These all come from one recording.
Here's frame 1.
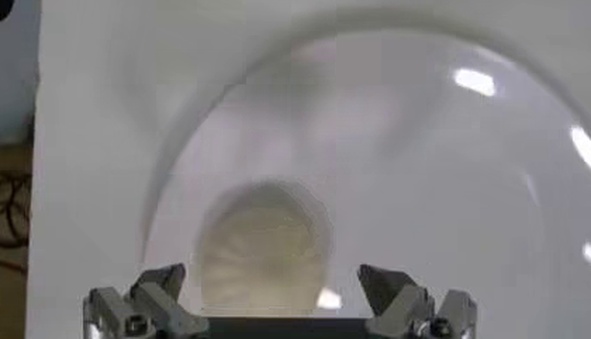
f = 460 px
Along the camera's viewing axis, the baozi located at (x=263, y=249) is 12.3 inches out.
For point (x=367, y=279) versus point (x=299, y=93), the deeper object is point (x=299, y=93).
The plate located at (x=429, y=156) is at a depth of 13.0 inches.
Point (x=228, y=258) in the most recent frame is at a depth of 12.2 inches.
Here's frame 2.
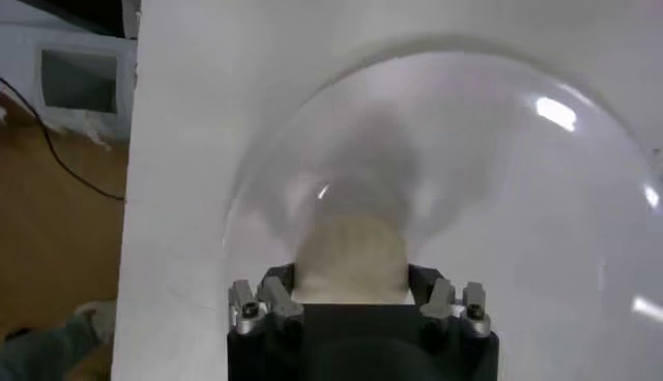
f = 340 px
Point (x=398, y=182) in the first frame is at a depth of 12.9 inches.
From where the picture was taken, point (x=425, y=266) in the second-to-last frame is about 13.0 inches away.
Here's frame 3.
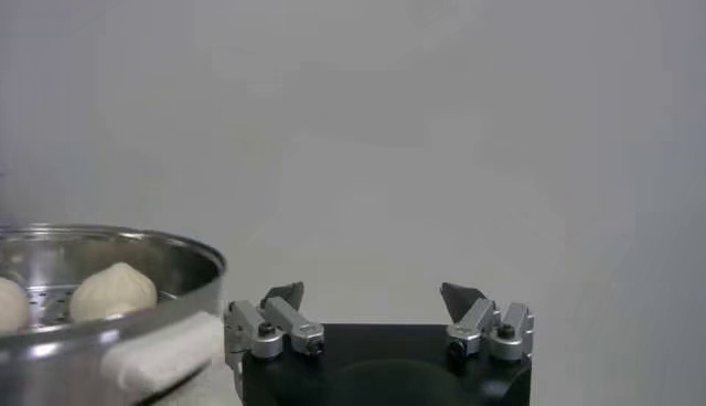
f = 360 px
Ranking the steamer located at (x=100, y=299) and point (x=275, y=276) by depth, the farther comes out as point (x=275, y=276).
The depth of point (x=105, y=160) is 29.8 inches.
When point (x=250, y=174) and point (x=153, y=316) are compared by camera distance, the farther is point (x=250, y=174).
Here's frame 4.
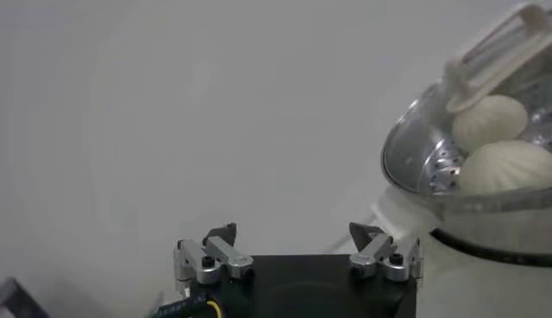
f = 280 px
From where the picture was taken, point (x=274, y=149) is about 24.2 inches away.
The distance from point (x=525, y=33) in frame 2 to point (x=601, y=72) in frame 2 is 2.5 inches.
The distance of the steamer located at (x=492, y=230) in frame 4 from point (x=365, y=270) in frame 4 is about 5.3 inches.
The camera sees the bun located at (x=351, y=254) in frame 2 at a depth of 8.8 inches.
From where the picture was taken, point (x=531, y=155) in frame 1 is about 13.1 inches away.
